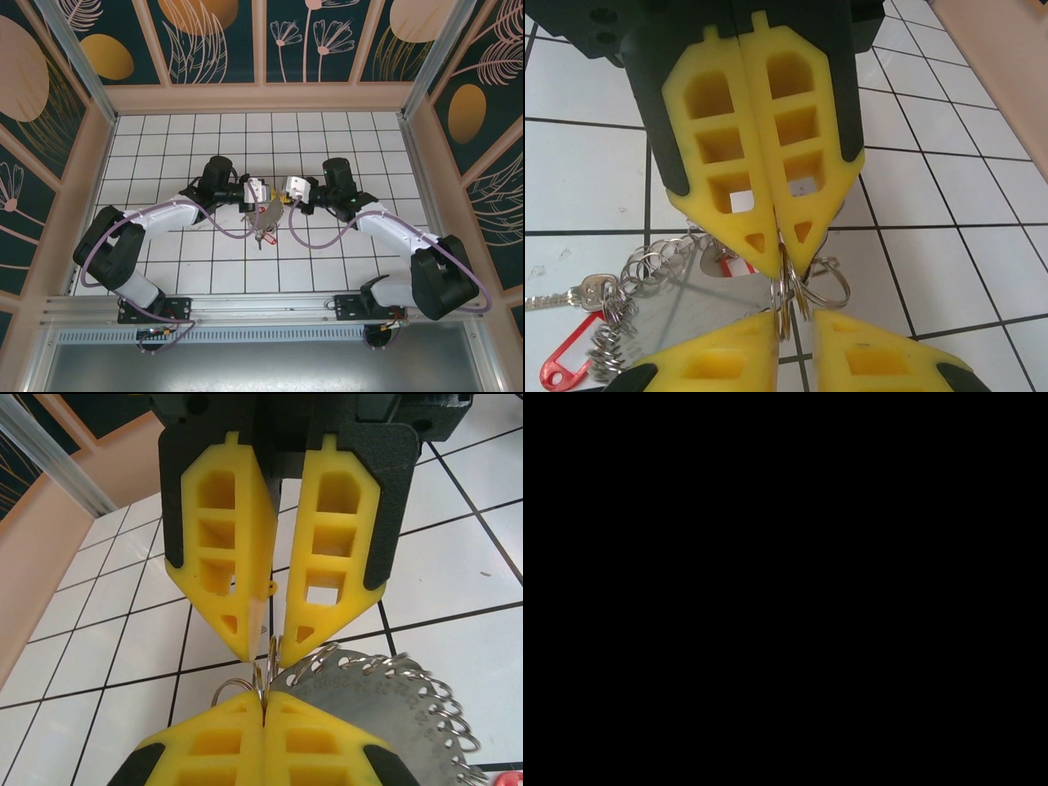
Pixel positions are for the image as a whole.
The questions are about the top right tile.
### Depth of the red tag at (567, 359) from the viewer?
~197 mm

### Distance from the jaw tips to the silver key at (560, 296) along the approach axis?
~95 mm

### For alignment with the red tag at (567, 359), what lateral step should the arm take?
Left 128 mm

